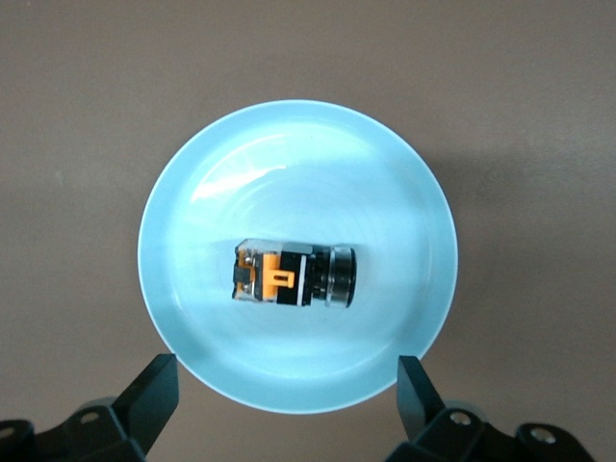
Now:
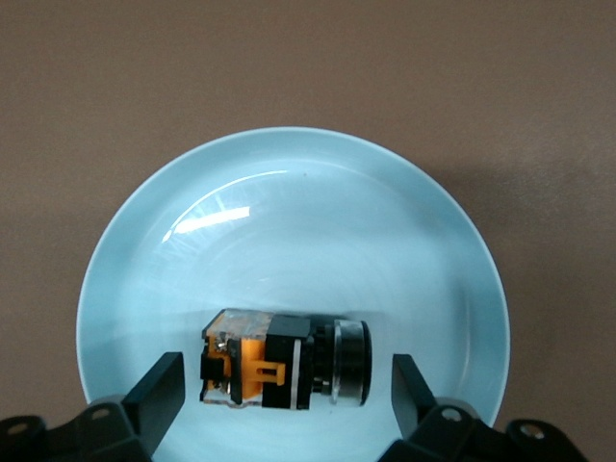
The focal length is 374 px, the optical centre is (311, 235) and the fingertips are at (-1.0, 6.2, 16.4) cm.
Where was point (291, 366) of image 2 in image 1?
[299, 274]
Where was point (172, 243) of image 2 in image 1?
[208, 187]
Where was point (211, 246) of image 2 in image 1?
[238, 190]
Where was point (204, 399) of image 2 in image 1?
[235, 297]
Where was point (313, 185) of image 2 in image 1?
[318, 146]
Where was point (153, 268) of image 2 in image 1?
[193, 206]
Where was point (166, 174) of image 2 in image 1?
[206, 134]
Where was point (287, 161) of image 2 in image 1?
[298, 125]
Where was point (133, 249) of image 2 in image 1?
[178, 192]
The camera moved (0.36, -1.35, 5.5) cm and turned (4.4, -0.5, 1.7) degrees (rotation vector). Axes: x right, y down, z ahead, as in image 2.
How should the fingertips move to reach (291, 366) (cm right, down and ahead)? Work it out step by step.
Match in image 1: (299, 274)
Lens distortion: small
Without the rotation = (299, 274) rotated by (-4.4, 0.5, -1.7) degrees = (304, 304)
Parallax in y = 304 − 366 = -62 px
Pixels from centre = 304 − 235 = 69 px
Depth = (focal length × move down − pixels from centre × move ahead) ÷ parallax = (374 × (-1.35) − 69 × 5.5) ÷ (-62) = (-504.9 − 379.5) ÷ (-62) = -884.4 ÷ (-62) = 14.3 cm
Right of the camera = (x − centre x) × depth ÷ focal length = (291 − 311) × 14.3 ÷ 374 = -0.8 cm
Down from the camera = (y − centre y) × depth ÷ focal length = (366 − 235) × 14.3 ÷ 374 = 5.0 cm
Offset = (right, down, depth) − fingertips = (-0.8, 5.0, 14.3) − (-1.0, 6.2, 16.4) = (0.2, -1.2, -2.1) cm
If I closed now, would that point be between the fingertips? maybe
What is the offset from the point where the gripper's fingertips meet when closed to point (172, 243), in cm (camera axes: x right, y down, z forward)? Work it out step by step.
Match in image 1: (208, 187)
Lens distortion: small
Without the rotation = (208, 187) rotated by (-4.4, 0.5, -1.7) degrees = (211, 219)
Parallax in x = 211 − 172 = 39 px
Pixels from centre = 211 − 311 = -100 px
Depth = (focal length × move right − pixels from centre × move ahead) ÷ parallax = (374 × 0.36 − (-100) × 5.5) ÷ 39 = (134.64 − (-550)) ÷ 39 = 684.64 ÷ 39 = 17.6 cm
Right of the camera = (x − centre x) × depth ÷ focal length = (172 − 311) × 17.6 ÷ 374 = -6.5 cm
Down from the camera = (y − centre y) × depth ÷ focal length = (243 − 235) × 17.6 ÷ 374 = 0.4 cm
Offset = (right, down, depth) − fingertips = (-6.5, 0.4, 17.6) − (-1.0, 6.2, 16.4) = (-5.5, -5.8, 1.2) cm
If I closed now, would that point be between the fingertips? no
